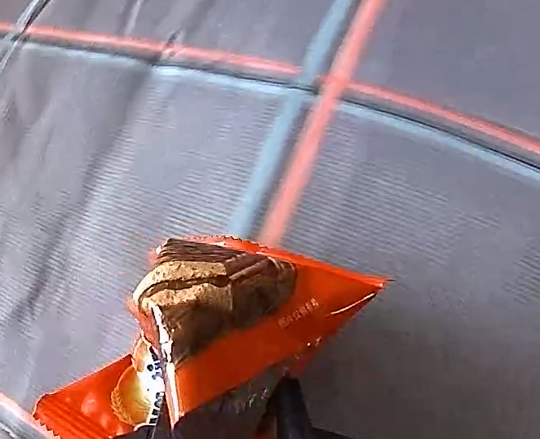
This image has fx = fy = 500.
Is the point at (x=375, y=155) more distant from the camera than 10 in? no
Find the blanket. Give the pixel, then the depth in inches. (x=485, y=73), 6.8 in
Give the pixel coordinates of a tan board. I'd need a view that shows the tan board, and this one doesn't.
